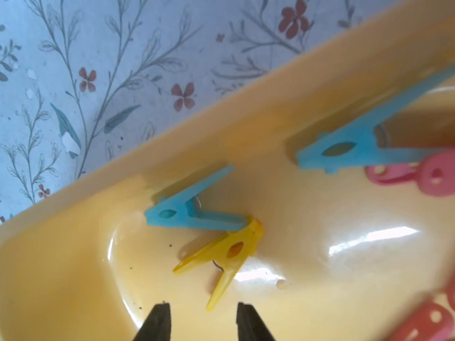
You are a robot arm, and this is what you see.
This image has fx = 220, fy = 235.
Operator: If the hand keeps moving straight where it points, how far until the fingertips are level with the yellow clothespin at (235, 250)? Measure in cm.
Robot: 3 cm
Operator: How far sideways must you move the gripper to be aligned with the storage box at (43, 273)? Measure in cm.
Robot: 9 cm to the left
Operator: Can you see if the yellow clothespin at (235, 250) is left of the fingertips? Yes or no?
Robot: no
